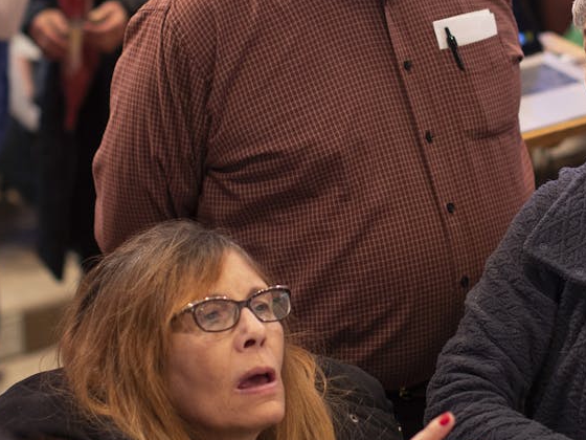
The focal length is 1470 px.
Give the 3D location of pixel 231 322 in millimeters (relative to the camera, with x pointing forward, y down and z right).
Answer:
(1788, 123, -73)

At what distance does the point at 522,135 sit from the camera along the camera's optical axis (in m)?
2.63

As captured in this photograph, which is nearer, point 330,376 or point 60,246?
point 330,376

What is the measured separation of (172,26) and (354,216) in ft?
1.26

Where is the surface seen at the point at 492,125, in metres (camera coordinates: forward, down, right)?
(2.26, -0.15, 0.31)

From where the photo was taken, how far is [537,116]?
2.86 metres

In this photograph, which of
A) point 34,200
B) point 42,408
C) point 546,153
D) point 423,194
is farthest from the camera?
point 34,200

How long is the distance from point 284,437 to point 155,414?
0.16m

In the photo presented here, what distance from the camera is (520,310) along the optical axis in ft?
6.16

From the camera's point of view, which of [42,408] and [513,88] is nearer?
[42,408]

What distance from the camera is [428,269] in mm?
2170

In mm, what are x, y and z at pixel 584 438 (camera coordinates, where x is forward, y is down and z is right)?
(1864, 279, 372)

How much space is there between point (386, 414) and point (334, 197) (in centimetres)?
37

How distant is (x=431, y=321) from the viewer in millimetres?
2195

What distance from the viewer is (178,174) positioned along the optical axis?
2189 mm

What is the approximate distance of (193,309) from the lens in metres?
1.78

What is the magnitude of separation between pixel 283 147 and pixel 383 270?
23 centimetres

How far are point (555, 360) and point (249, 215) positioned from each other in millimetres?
540

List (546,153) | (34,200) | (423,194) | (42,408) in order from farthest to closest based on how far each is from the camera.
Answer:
(34,200)
(546,153)
(423,194)
(42,408)

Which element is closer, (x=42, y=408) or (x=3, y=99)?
(x=42, y=408)

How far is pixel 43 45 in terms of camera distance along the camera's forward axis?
3593mm

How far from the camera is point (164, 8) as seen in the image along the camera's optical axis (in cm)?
218

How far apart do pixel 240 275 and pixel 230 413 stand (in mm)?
177
